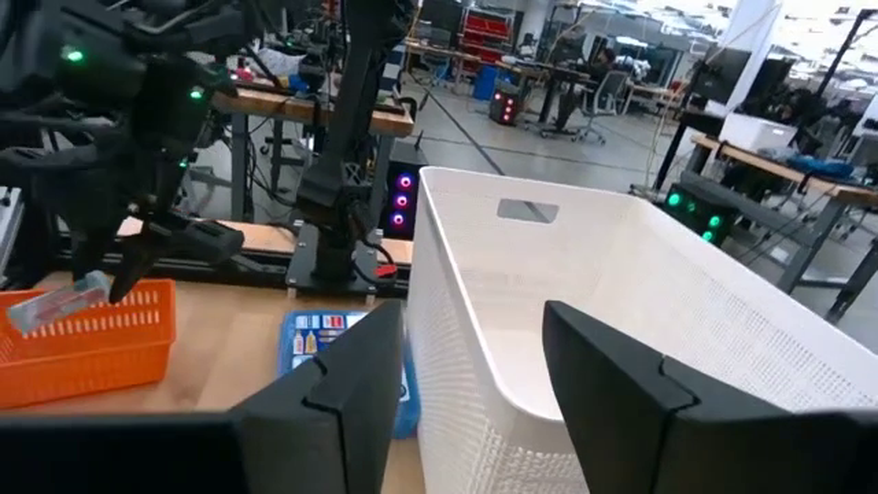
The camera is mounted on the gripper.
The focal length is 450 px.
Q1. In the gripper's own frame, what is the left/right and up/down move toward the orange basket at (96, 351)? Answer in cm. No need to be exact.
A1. left by 31 / down by 16

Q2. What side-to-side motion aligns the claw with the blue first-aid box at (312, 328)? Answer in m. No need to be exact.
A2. left by 0.15

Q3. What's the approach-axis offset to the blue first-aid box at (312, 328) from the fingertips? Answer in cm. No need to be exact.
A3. 32

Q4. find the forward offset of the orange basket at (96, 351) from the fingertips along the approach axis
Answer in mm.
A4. 230

